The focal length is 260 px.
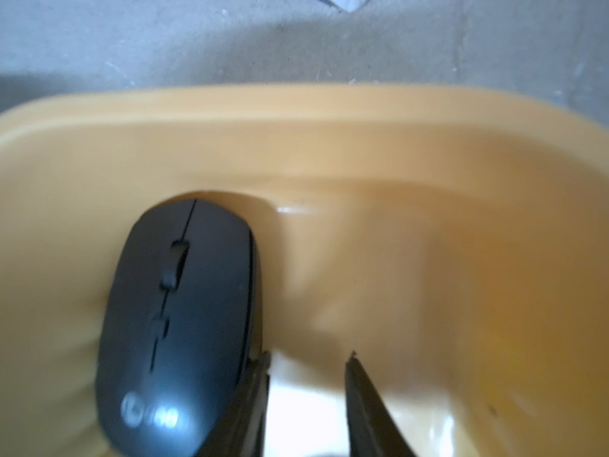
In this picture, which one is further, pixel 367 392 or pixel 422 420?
pixel 422 420

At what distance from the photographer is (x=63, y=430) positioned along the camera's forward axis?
0.297 ft

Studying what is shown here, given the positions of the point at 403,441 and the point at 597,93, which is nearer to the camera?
the point at 403,441

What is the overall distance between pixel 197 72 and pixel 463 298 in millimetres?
143

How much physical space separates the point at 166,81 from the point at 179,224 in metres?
0.069

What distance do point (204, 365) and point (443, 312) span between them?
0.290 feet

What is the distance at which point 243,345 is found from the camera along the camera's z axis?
8.5 cm

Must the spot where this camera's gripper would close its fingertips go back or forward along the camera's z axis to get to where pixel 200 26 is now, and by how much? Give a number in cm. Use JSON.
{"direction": "forward", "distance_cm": 1.9}

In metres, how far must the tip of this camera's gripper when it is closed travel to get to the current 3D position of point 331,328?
0.020

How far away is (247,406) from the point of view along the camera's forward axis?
7.1cm

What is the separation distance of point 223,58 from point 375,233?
9.8 centimetres

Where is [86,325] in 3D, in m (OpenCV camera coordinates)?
(-0.081, 0.033, 0.094)

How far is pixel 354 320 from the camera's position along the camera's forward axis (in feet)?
0.342

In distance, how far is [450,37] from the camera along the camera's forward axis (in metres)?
0.102

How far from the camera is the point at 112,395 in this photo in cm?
8.5

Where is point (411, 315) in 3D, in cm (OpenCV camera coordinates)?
(4.2, 3.2, 10.1)

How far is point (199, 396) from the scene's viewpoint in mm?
82

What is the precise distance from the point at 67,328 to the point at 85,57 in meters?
0.117

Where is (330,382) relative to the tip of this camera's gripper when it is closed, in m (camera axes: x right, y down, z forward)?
(0.011, 0.009, 0.011)

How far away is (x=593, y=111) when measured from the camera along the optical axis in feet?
0.314

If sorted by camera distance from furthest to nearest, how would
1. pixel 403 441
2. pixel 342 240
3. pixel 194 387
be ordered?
pixel 342 240 > pixel 194 387 > pixel 403 441

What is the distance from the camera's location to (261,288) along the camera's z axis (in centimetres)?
10.1

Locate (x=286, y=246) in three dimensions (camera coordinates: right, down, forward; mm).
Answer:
(-7, 7, 106)

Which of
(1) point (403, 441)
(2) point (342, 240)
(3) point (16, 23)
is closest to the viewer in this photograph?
(1) point (403, 441)

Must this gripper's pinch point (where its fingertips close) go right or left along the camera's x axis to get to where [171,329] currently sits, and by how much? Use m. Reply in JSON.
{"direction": "left", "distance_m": 0.044}

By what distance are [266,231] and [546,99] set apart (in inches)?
4.62

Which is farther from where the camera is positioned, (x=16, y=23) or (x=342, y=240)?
(x=16, y=23)
